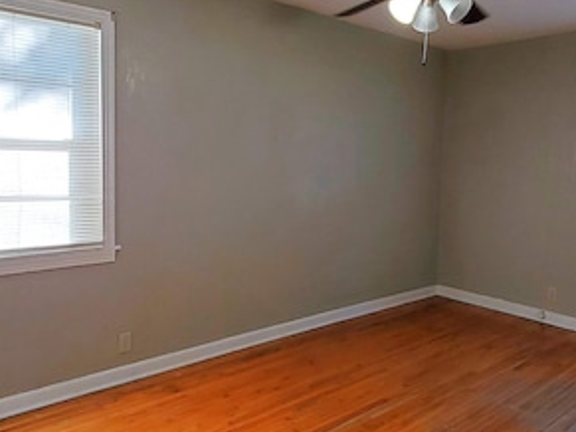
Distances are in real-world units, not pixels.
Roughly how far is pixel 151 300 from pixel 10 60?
160 cm

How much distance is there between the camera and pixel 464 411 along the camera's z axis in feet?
9.63

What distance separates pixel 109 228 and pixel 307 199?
5.23 ft

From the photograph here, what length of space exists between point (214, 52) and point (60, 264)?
1646 mm

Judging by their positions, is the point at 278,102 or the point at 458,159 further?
the point at 458,159

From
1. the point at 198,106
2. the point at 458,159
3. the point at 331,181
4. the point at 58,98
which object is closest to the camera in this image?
the point at 58,98

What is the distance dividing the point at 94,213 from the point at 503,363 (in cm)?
290

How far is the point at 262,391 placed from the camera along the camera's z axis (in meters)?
3.20

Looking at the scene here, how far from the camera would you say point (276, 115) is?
3.86 m

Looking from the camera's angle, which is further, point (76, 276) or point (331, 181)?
point (331, 181)

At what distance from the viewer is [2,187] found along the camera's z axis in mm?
2806

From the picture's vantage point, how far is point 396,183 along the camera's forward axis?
15.8 ft

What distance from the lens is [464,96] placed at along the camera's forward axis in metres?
4.95

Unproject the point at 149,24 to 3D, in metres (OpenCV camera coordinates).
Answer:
(-0.83, -1.18, 3.17)

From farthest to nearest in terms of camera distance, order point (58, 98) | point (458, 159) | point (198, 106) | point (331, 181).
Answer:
1. point (458, 159)
2. point (331, 181)
3. point (198, 106)
4. point (58, 98)

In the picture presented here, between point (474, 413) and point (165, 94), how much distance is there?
2.65 m

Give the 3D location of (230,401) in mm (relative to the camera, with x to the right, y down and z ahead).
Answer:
(-315, 1063, 3078)

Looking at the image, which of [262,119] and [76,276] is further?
[262,119]

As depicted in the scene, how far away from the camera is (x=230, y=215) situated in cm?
372

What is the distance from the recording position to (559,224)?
434cm

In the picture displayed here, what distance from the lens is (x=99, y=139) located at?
3.07m

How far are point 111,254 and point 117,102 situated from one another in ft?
2.99

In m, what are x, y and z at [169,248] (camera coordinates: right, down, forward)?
(-0.76, 0.20, 3.45)
